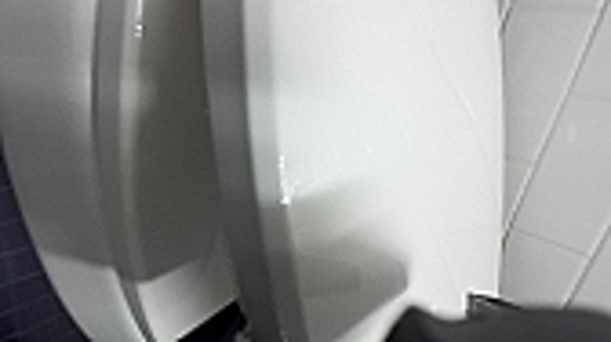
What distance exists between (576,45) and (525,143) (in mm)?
105

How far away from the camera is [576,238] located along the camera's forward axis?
351 millimetres

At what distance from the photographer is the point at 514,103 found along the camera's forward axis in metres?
0.365

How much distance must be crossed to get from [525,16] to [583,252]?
0.869 feet

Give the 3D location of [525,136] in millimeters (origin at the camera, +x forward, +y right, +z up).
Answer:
(363, 251, 49)

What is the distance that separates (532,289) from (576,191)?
0.124 metres

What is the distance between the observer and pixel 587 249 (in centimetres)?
34.7

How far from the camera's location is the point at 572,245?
1.159 feet

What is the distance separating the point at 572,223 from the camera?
0.350 meters

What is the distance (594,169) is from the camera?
1.094ft

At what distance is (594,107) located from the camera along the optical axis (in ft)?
1.071

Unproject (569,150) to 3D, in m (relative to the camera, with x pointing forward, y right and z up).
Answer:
(0.343, 0.283, 0.031)

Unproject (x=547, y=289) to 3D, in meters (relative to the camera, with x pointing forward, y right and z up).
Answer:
(0.372, 0.283, -0.126)

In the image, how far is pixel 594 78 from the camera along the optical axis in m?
0.323

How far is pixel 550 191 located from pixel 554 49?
0.151m

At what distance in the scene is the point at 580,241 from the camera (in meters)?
0.349

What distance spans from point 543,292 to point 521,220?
8.8 centimetres
